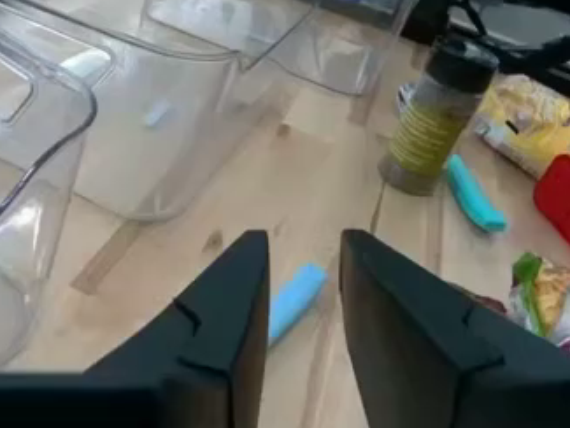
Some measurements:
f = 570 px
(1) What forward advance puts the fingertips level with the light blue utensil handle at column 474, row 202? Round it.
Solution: Around 10 in forward.
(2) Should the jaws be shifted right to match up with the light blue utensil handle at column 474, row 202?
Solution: yes
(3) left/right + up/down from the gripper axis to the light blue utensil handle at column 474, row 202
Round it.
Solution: Go 6 in right and 4 in down.
